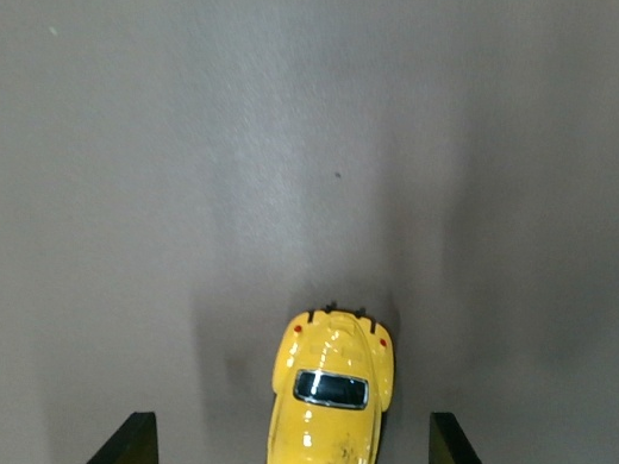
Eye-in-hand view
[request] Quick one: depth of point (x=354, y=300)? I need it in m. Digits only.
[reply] 0.184
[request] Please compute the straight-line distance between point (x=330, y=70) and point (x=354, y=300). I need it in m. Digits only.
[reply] 0.089
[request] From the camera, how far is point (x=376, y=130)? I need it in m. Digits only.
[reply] 0.174
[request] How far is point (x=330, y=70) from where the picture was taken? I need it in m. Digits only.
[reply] 0.174
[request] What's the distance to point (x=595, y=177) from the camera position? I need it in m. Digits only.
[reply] 0.168
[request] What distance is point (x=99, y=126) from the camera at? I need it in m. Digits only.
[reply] 0.186
